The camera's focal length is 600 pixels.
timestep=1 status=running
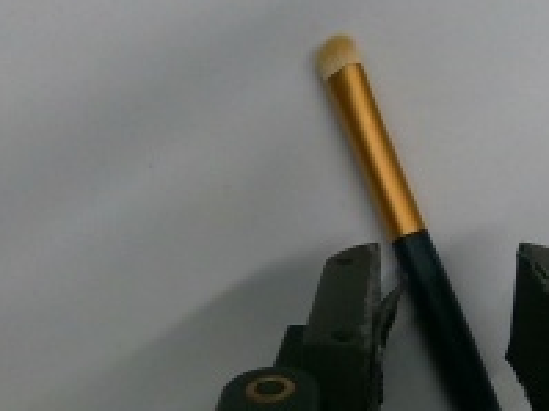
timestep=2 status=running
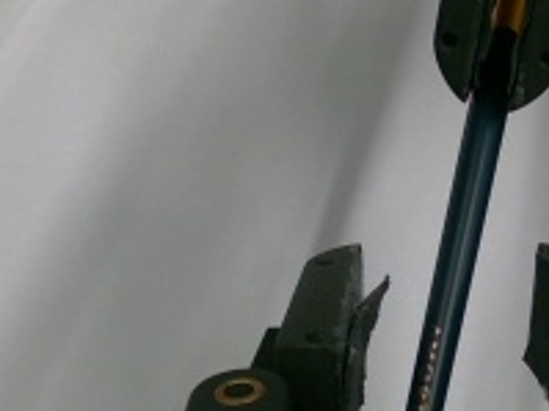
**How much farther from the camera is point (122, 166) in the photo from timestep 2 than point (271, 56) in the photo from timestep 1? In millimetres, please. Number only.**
104

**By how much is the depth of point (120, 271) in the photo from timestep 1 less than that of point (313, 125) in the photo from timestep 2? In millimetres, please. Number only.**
113

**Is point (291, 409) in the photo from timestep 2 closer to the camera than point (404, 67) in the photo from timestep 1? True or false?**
True.

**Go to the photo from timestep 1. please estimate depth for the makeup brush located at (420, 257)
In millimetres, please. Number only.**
112

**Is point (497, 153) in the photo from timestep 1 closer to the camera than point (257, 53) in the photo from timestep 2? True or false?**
True.

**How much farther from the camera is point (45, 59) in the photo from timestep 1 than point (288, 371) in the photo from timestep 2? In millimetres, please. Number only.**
60

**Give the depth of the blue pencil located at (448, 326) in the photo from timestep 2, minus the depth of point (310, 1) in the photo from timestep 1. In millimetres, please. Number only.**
-22

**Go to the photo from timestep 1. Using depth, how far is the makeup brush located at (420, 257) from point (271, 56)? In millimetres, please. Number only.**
52

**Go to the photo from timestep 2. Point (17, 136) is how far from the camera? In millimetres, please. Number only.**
243

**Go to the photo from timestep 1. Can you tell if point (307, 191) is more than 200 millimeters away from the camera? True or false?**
False.

